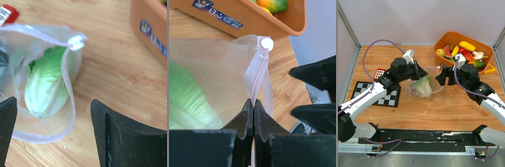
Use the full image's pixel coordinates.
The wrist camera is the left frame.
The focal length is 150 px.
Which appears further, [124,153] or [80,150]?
[80,150]

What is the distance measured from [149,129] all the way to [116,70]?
1.049ft

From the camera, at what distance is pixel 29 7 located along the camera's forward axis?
19.96 inches

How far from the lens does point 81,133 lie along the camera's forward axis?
0.365m

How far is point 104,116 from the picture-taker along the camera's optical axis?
0.103 metres

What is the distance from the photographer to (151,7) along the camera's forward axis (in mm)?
244

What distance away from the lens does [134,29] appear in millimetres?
367

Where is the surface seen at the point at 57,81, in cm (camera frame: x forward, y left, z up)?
(28.0, 4.9, 0.4)

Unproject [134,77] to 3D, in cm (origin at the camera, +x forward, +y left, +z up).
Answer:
(37.7, -11.9, 1.5)

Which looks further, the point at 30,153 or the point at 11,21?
the point at 11,21

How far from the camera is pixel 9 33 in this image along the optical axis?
6.06 inches

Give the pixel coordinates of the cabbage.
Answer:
[47,83]

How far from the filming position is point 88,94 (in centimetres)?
38.7

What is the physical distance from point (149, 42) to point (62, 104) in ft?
0.742

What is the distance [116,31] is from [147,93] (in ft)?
0.591

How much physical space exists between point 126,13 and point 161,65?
0.553ft

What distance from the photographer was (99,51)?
41.1 centimetres

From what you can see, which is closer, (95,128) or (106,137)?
(106,137)
